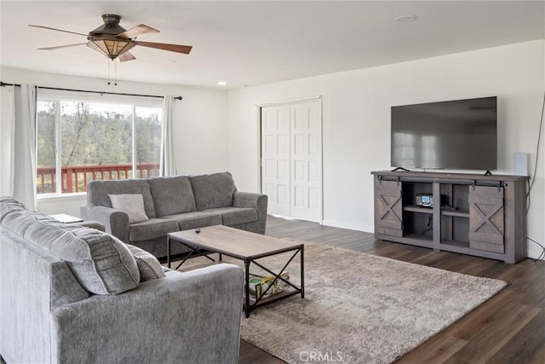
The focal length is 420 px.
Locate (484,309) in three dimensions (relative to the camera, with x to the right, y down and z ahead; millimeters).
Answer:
(1630, 984, 3264)

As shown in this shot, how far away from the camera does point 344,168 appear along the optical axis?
661cm

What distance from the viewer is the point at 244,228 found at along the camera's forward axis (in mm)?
5457

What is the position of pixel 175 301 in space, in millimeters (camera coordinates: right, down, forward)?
(-449, 553, 1966)

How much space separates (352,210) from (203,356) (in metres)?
4.71

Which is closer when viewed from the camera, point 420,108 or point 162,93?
point 420,108

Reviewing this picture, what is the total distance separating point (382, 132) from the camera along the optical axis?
604cm

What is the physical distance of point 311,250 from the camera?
513cm

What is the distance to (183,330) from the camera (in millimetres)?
2004

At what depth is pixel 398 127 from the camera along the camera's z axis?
18.7 ft

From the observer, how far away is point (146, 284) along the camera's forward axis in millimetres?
1962

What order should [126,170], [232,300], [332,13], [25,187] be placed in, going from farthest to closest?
[126,170] > [25,187] > [332,13] > [232,300]

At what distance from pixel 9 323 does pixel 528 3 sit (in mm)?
4267

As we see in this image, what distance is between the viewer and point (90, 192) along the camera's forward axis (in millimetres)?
4855

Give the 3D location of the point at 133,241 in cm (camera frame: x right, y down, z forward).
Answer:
(-148, 63, 450)

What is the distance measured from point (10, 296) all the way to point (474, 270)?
13.1 feet

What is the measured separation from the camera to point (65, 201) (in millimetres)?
6688

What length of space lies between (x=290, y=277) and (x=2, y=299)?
7.73ft

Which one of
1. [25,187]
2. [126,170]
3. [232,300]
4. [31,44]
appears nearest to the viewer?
[232,300]

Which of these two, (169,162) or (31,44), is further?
(169,162)

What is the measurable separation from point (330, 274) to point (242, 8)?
2560 mm

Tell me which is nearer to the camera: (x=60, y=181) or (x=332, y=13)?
(x=332, y=13)

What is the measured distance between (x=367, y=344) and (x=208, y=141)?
6.35m
